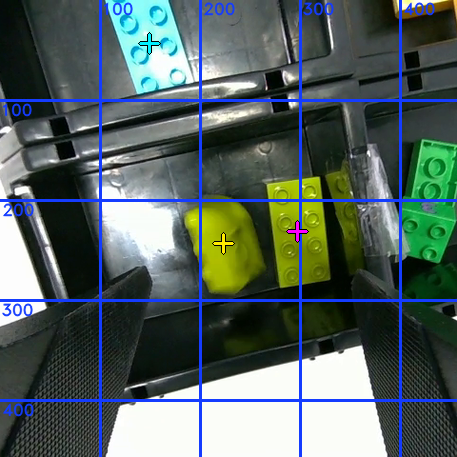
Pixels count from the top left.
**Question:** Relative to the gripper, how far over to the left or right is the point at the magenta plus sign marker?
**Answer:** 25 millimetres to the right to line up with the point at the magenta plus sign marker.

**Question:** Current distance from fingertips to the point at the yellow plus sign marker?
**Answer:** The fingertips are 52 millimetres from the point at the yellow plus sign marker.

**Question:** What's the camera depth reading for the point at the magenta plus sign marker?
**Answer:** Maybe 219 millimetres.

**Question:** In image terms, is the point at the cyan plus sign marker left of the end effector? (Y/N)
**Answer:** Y

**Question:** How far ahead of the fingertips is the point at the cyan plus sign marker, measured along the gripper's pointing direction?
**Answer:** 126 millimetres from the fingertips.

